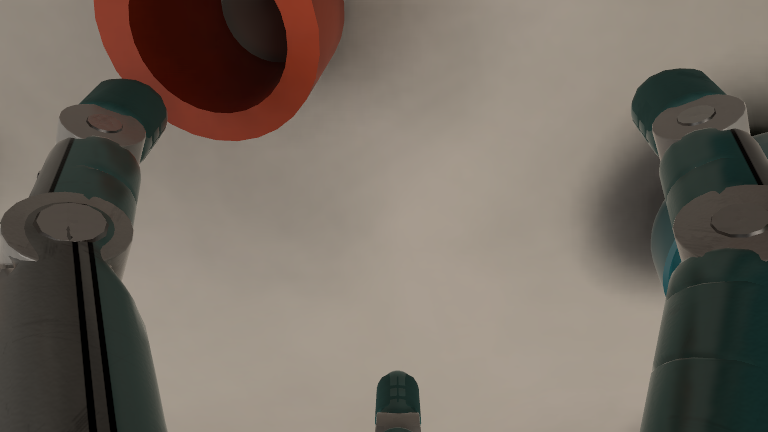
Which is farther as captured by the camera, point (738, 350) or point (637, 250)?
point (637, 250)

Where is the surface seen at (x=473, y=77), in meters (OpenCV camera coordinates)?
(0.045, -0.070, 0.211)

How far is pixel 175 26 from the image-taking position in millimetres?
154

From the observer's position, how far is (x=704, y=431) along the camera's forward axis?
47 millimetres

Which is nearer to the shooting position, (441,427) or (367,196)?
(367,196)

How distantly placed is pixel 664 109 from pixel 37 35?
26.6 centimetres

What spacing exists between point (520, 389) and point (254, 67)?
1.024ft

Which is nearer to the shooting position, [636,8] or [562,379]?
[636,8]

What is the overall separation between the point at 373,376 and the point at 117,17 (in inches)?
11.56

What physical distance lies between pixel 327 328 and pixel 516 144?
186 millimetres

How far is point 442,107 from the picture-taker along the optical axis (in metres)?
0.219

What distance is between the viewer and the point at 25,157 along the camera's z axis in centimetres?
23.9

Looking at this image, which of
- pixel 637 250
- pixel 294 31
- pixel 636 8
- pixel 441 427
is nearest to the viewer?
pixel 294 31

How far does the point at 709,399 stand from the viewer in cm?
4.9

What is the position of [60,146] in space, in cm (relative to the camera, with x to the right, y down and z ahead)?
(-6.5, -1.4, 8.3)

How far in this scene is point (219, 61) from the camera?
6.96 inches

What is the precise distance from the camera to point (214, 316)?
0.997 feet

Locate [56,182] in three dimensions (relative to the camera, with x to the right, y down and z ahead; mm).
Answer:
(-59, -6, 75)

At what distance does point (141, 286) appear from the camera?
29.0 centimetres

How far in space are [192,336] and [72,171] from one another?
0.273 m

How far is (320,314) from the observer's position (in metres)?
0.301

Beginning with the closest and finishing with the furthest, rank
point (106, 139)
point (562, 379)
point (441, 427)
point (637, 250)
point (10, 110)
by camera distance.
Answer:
1. point (106, 139)
2. point (10, 110)
3. point (637, 250)
4. point (562, 379)
5. point (441, 427)

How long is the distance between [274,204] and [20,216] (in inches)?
7.41
